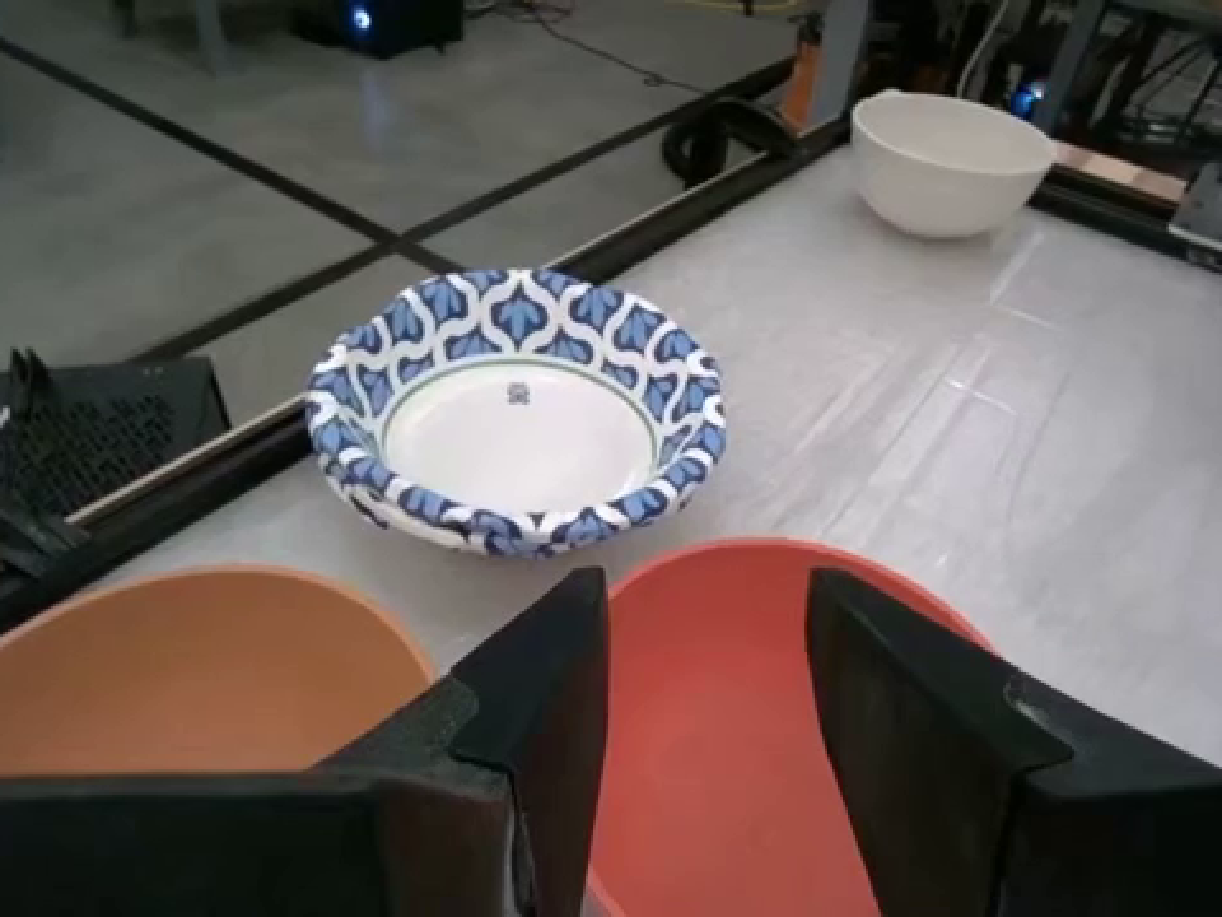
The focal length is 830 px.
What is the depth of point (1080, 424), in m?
0.477
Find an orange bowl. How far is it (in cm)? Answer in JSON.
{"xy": [212, 671], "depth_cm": 26.3}
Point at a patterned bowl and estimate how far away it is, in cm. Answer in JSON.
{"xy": [518, 406], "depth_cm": 41.6}
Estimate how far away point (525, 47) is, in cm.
308.3
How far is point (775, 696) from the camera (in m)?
0.291
